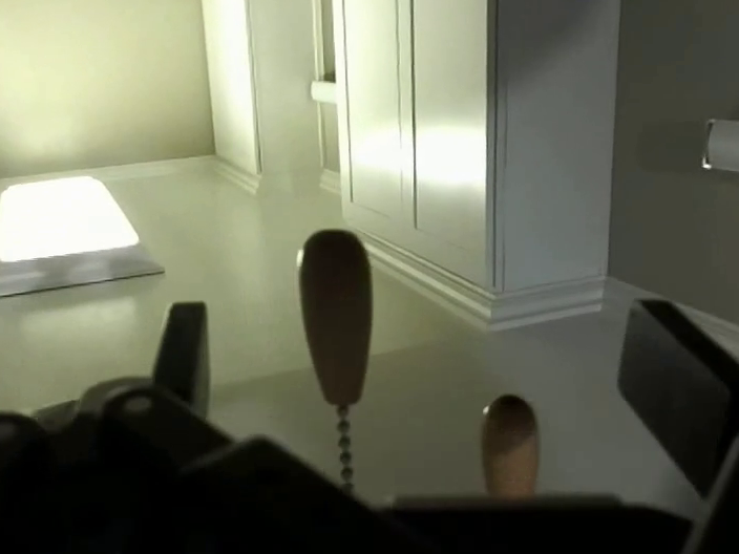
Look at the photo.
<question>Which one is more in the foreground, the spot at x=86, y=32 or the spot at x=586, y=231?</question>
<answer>the spot at x=586, y=231</answer>
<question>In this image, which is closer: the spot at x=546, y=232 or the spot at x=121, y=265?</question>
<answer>the spot at x=546, y=232</answer>
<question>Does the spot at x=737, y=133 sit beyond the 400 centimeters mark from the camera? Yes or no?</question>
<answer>no</answer>
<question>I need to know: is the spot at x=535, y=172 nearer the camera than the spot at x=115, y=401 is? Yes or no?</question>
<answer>no</answer>
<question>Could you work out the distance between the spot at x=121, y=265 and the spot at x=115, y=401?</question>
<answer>about 242 centimeters</answer>
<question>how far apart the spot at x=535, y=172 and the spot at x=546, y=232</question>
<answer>about 16 centimeters</answer>
